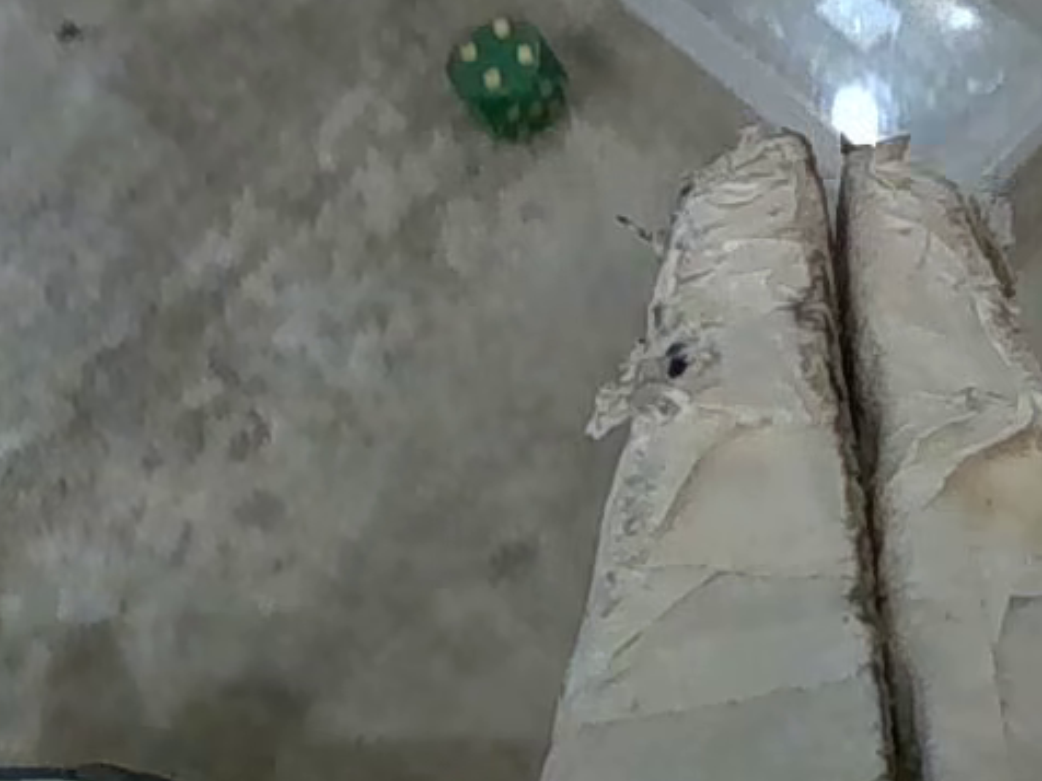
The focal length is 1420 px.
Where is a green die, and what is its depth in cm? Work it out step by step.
Location: (500, 66)
Edge pixels: (476, 30), (542, 129)
Apparent span = sqrt((542 - 476)^2 + (129 - 30)^2) = 119 px
True span ≈ 6.1 cm
Depth = focal length * true span / apparent span = 1420 * 6.1 / 119 = 72.8 cm
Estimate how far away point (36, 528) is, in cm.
71.6
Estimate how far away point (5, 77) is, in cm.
81.8
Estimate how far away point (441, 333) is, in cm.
73.8
